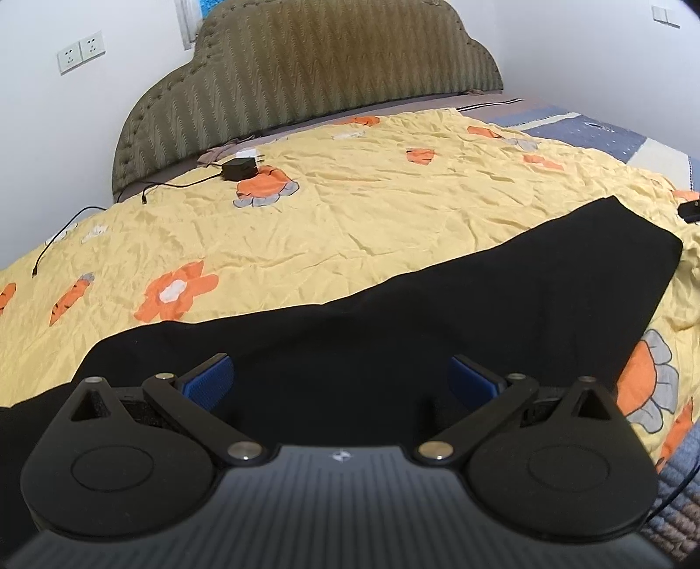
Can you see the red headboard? no
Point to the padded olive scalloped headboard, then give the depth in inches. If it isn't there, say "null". [306, 75], 42 in
